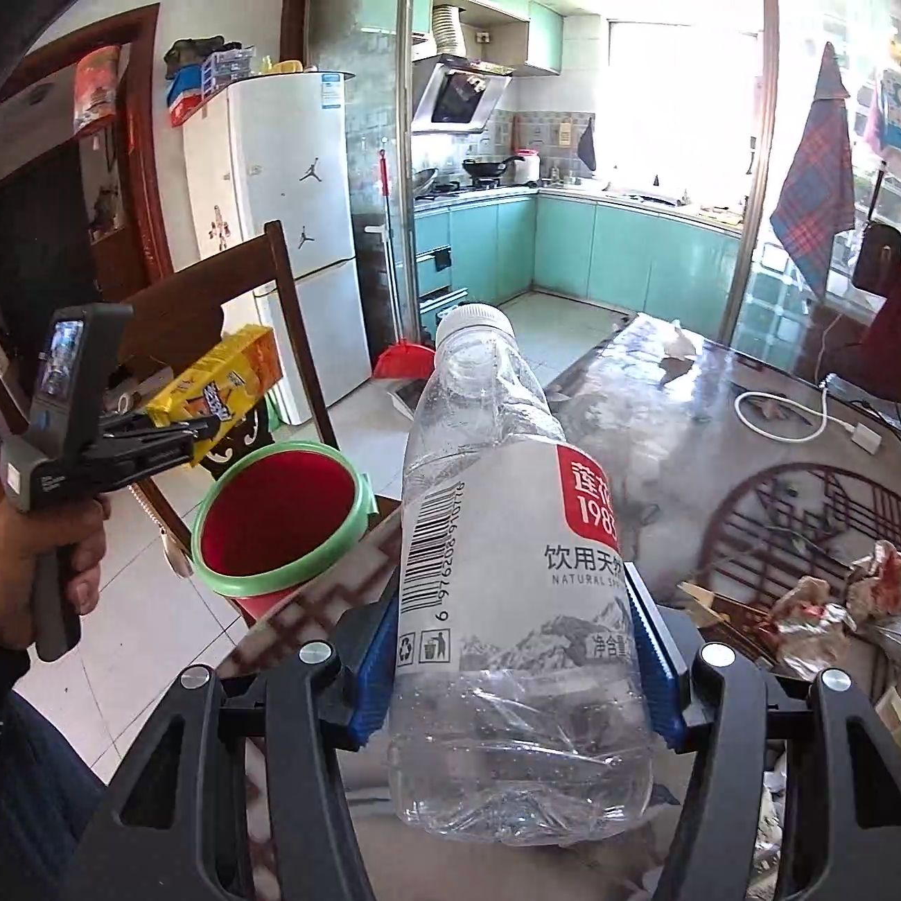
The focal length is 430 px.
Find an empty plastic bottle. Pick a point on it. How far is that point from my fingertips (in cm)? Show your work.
Where the fingertips would meet: pixel (518, 585), depth: about 12.9 cm
Empty plastic bottle: pixel (507, 555), depth: about 8.5 cm
Ahead = object depth - fingertip depth = 8.5 - 12.9 = -4.4 cm
Right of the fingertips: about -0.3 cm
Down from the fingertips: about -1.9 cm
Total distance = sqrt(ahead^2 + right^2 + down^2) = sqrt((-4.4)^2 + (-0.3)^2 + (-1.9)^2) = 4.8 cm
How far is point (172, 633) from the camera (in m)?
0.932
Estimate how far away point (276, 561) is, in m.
0.591
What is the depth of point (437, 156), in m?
2.195
